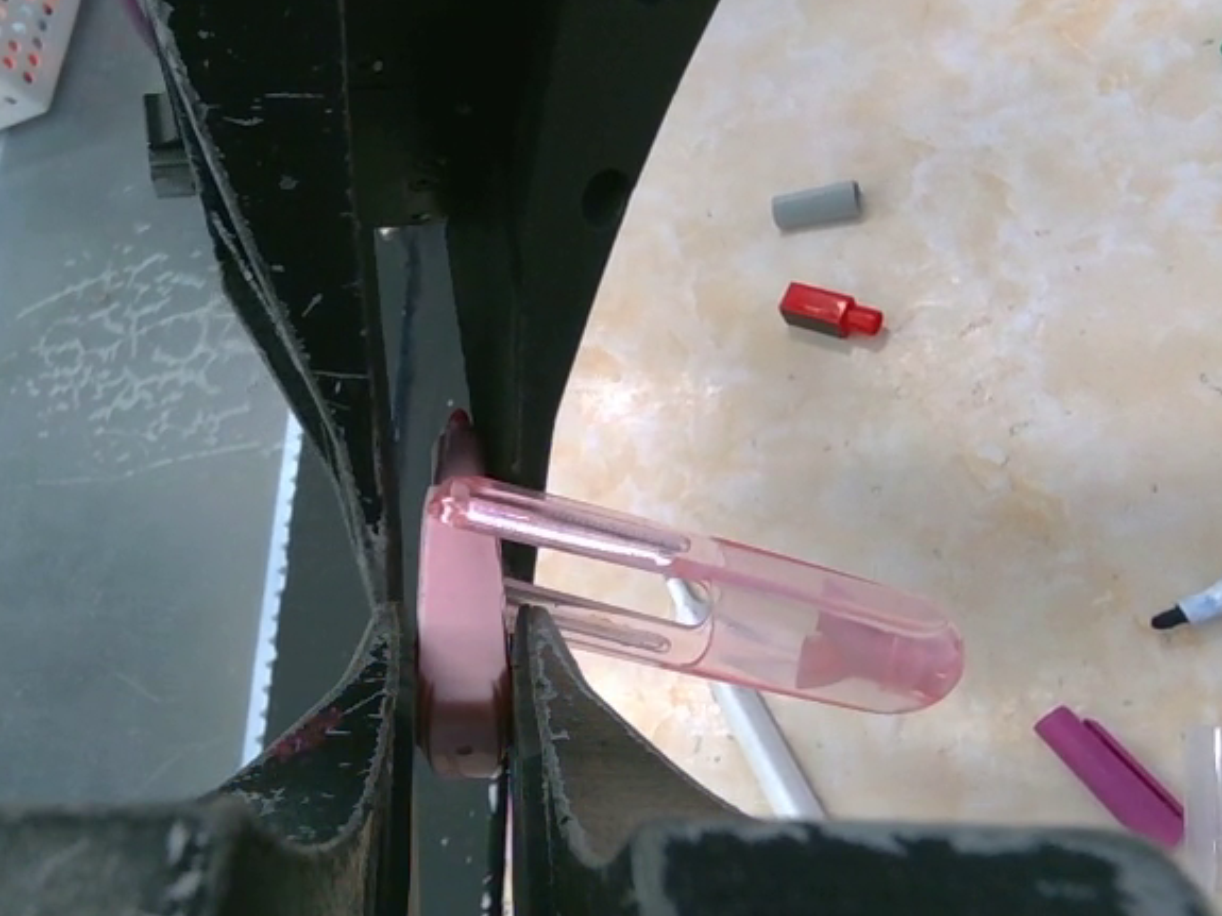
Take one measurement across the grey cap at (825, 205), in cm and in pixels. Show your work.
Real size ≈ 3.2 cm
Edges: (771, 214), (862, 200)
Size in the image = √((862 − 771)² + (214 − 200)²) = 92 px
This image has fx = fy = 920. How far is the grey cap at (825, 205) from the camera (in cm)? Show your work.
Depth = focal length × real size / size in the image = 920 × 3.2 / 92 = 32.0 cm
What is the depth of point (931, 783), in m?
0.272
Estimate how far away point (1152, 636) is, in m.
0.255
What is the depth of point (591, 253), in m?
0.138
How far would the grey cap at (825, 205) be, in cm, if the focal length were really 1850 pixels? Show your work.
Depth = focal length × real size / size in the image = 1850 × 3.2 / 92 = 64.3 cm
